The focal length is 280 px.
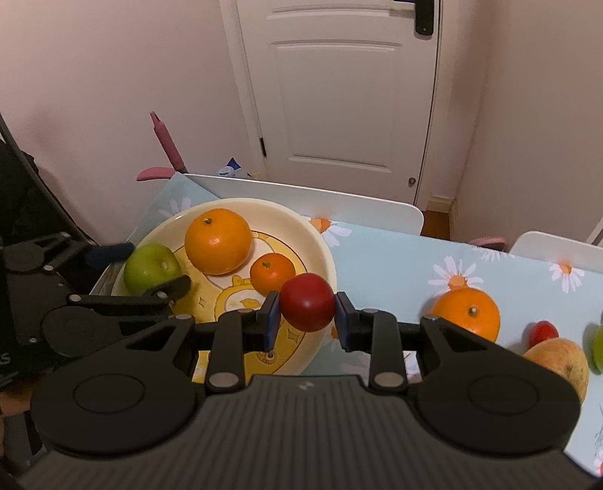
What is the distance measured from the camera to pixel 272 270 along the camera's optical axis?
217mm

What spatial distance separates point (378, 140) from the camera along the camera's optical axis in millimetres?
1138

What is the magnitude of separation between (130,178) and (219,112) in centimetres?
50.7

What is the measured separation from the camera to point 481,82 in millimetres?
781

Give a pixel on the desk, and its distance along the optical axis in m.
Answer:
(395, 260), 0.251 m

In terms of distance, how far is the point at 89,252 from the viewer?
176 millimetres

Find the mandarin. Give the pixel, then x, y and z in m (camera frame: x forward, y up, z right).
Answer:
(271, 273), at (0.216, -0.033, -0.025)

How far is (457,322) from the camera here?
0.165 meters

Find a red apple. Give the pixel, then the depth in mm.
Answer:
(307,301), 130 mm

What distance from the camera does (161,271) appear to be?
0.209 m

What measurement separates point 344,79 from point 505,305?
101.9 cm

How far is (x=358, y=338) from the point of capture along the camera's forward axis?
0.096m

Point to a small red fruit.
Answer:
(543, 331)

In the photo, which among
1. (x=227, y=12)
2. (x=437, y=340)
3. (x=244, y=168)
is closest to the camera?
(x=437, y=340)

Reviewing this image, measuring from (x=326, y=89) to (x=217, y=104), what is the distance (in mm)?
447

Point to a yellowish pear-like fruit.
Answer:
(562, 362)

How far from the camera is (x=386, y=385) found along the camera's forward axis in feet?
0.180

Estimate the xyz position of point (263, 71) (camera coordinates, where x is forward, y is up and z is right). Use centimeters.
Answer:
(104.6, 67.3, -17.3)

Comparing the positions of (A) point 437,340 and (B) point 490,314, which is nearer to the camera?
(A) point 437,340

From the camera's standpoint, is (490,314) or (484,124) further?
(484,124)

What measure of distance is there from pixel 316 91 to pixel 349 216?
95.6 cm

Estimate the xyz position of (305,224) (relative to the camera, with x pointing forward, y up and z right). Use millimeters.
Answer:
(246, 6, 1)
